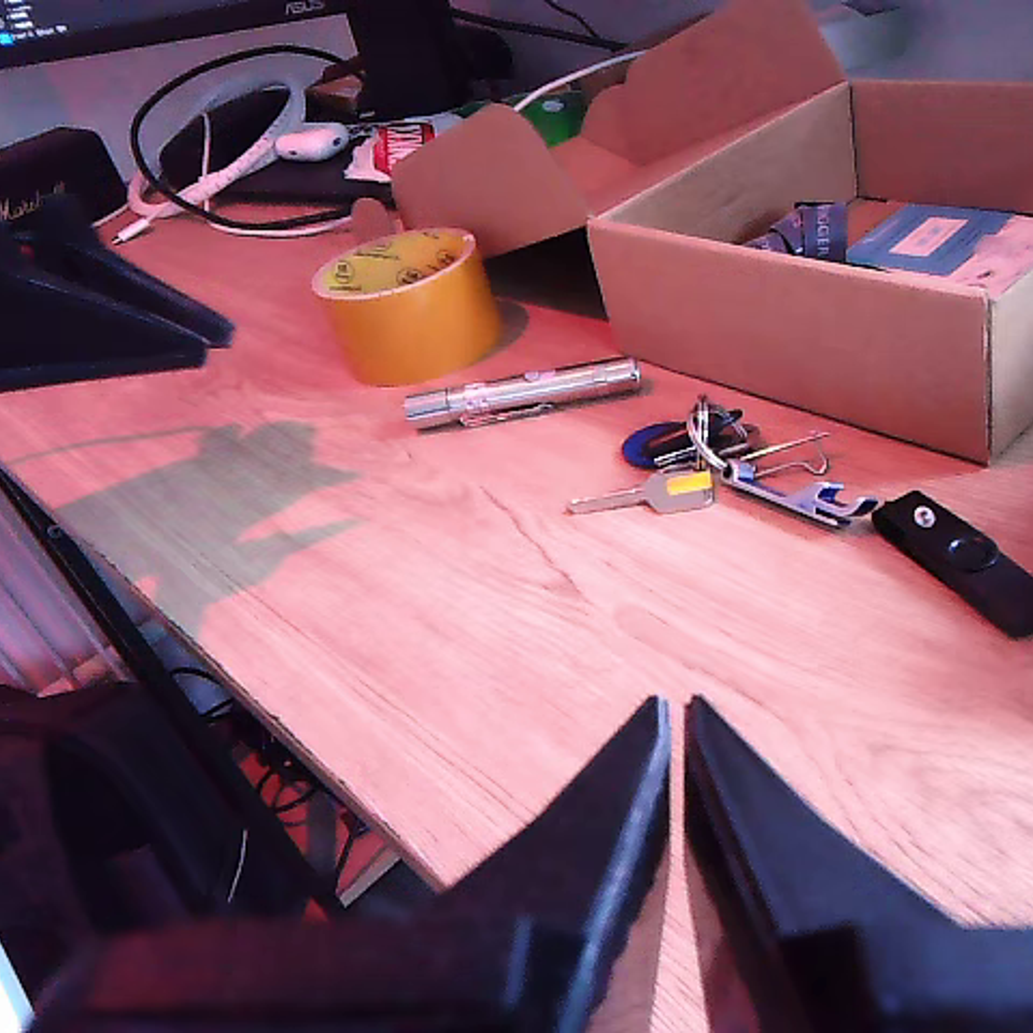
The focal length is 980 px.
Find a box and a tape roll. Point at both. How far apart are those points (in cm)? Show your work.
Box: pixel (896, 140), depth ≈ 53.9 cm
Tape roll: pixel (409, 302), depth ≈ 48.0 cm
Offset in the image plane ≈ 27.2 cm
Depth offset = 53.9 - 48.0 = 5.9 cm
Distance = √(offset in the image plane² + depth offset²) = √(27.2² + 5.9²) = 27.8 cm
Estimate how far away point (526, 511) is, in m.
0.399
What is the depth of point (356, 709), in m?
0.326
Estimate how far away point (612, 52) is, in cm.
90.6
